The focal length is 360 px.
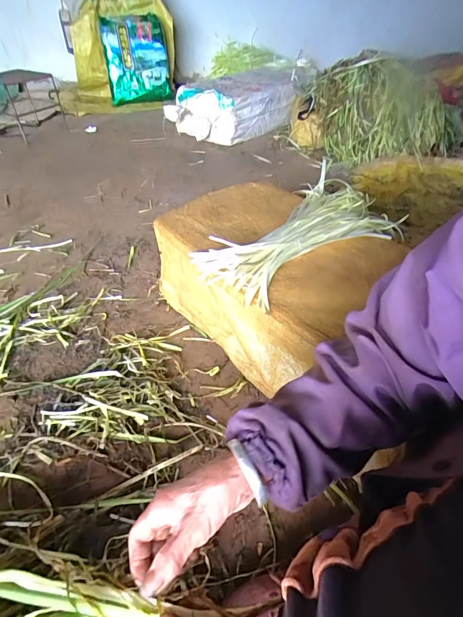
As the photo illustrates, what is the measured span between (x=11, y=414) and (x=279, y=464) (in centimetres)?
55.8

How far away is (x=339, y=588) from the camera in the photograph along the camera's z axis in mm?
151

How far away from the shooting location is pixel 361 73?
1419mm

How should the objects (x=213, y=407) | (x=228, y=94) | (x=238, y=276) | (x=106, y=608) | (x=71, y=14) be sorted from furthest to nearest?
(x=71, y=14) → (x=228, y=94) → (x=213, y=407) → (x=238, y=276) → (x=106, y=608)

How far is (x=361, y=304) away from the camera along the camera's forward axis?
58.3 cm

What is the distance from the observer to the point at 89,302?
85.3cm

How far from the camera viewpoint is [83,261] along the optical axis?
957 millimetres

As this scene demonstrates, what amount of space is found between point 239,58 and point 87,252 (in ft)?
5.887

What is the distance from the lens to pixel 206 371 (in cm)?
72.8

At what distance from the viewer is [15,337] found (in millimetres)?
756

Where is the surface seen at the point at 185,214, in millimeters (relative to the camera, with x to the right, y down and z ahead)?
(-99, -202, 781)

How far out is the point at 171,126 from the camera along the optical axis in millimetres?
1660

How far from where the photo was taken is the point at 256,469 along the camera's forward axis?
302 mm

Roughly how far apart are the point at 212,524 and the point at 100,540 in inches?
11.80

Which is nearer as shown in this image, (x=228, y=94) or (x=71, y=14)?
(x=228, y=94)

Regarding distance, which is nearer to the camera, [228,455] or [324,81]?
[228,455]

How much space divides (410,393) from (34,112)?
1.970 meters

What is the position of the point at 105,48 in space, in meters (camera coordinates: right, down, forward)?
(-0.615, -1.270, 1.764)

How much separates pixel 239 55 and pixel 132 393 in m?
2.203

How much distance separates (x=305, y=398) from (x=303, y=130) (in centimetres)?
147.7

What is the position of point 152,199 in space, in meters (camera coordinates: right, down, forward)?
(-0.271, -0.374, 1.237)

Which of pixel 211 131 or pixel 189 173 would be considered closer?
pixel 189 173

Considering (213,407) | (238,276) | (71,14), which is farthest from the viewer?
(71,14)
